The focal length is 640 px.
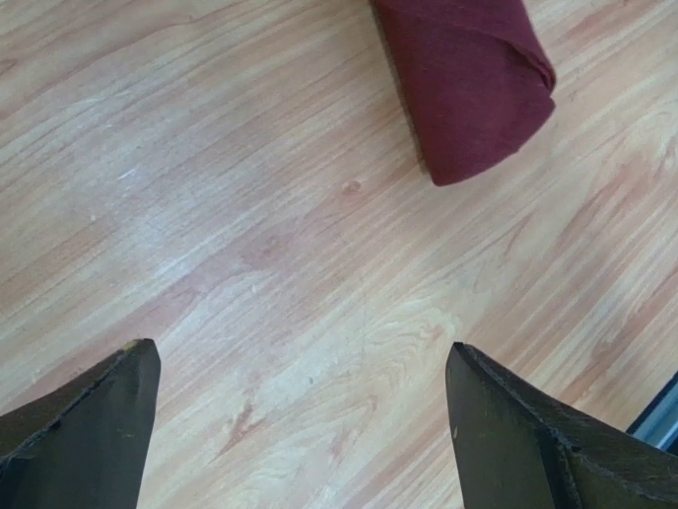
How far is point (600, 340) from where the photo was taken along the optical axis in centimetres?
40.2

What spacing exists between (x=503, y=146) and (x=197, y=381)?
0.534ft

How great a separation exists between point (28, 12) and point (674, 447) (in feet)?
1.588

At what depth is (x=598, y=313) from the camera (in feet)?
1.300

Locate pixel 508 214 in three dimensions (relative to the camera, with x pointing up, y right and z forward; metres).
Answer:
(0.020, 0.087, 0.337)

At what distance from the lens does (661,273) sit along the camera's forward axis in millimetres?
429

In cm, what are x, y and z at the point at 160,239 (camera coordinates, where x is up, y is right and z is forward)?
(0.6, -6.6, 23.3)

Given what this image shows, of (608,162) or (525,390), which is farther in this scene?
(608,162)

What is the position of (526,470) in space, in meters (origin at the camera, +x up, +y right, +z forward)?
(-0.032, 0.028, 0.096)

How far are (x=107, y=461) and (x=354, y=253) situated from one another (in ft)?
0.612

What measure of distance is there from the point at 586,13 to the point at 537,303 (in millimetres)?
156

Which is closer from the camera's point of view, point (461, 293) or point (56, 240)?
point (56, 240)

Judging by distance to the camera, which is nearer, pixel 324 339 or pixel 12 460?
pixel 12 460

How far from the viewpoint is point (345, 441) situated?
0.298m

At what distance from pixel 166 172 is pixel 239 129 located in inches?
1.33

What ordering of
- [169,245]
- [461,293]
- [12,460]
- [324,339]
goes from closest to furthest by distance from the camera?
[12,460]
[169,245]
[324,339]
[461,293]

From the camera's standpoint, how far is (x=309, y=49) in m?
0.257

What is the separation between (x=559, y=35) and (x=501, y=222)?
101 millimetres

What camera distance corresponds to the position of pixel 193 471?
25.5 cm

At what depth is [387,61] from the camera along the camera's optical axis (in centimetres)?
28.0

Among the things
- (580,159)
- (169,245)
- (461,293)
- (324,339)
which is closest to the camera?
(169,245)

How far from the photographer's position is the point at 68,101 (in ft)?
0.685

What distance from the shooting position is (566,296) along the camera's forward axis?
376 millimetres
